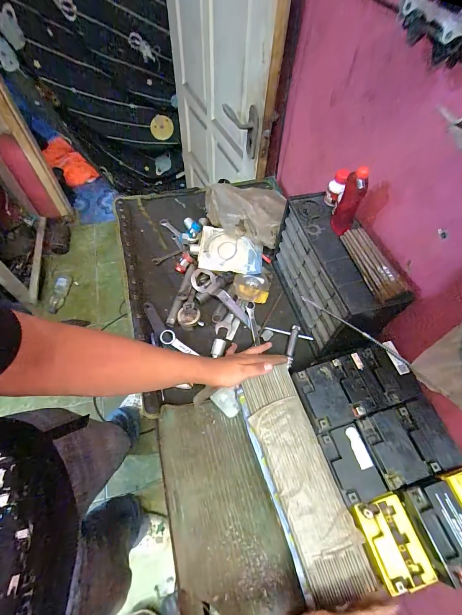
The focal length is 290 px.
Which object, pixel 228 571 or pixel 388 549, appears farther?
pixel 228 571

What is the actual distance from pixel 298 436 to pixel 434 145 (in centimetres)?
54.7

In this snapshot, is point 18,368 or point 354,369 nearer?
point 18,368

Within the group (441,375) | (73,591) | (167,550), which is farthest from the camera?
(167,550)

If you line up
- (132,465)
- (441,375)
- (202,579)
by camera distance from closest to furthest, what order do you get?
(441,375)
(202,579)
(132,465)

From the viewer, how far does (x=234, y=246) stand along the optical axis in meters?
0.745

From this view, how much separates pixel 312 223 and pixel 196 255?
0.320m

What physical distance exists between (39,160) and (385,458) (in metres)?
2.026

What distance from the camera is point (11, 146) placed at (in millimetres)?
1428

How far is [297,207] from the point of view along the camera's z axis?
0.600 meters

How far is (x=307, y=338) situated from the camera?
26.00 inches

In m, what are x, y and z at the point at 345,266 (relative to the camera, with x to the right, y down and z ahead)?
(0.207, -0.075, 0.523)

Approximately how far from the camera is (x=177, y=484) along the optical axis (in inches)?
20.70

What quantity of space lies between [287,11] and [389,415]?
0.854 metres

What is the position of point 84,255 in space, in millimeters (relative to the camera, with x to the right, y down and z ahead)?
(-944, -338, 1856)

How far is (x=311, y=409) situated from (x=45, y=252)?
5.782ft

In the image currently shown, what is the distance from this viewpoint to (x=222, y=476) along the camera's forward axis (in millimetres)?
539

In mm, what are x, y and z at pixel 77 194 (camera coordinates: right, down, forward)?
(-1062, -784, 1991)

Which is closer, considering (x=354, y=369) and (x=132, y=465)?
(x=354, y=369)

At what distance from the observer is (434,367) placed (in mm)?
285

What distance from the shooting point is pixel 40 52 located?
1207mm

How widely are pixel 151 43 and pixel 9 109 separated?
72.5 centimetres

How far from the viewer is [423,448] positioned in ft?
1.561
